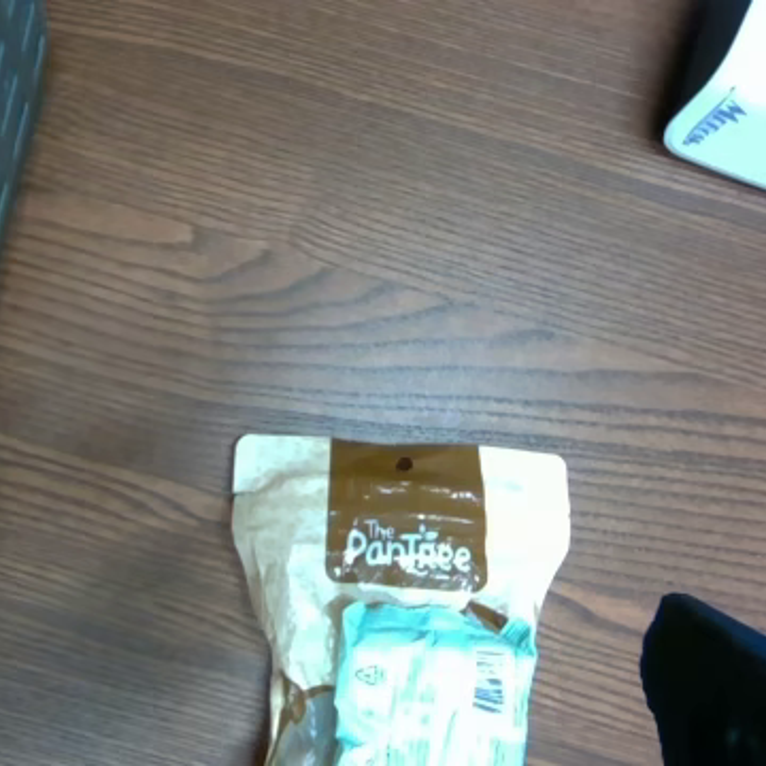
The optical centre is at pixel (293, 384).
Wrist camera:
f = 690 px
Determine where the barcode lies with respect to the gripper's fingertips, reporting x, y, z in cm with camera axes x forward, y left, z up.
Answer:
17.6, -8.0, -7.4
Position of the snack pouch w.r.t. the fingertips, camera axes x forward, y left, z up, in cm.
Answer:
20.0, -4.8, -3.3
